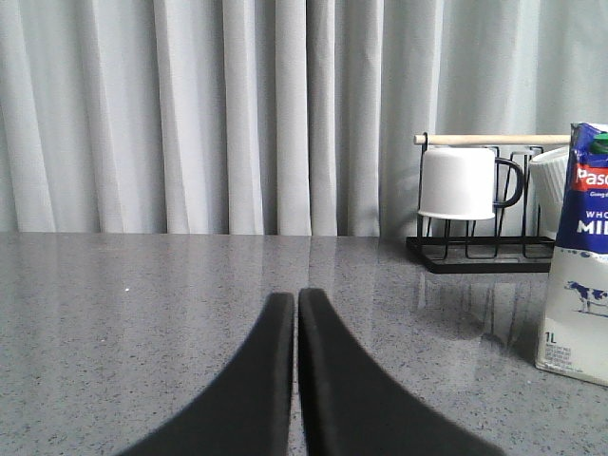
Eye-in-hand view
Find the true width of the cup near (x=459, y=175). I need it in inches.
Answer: Roughly 3.5 inches.
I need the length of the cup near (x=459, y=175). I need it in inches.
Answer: My estimate is 5.0 inches.
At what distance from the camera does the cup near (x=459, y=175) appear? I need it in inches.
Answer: Maybe 22.8 inches.
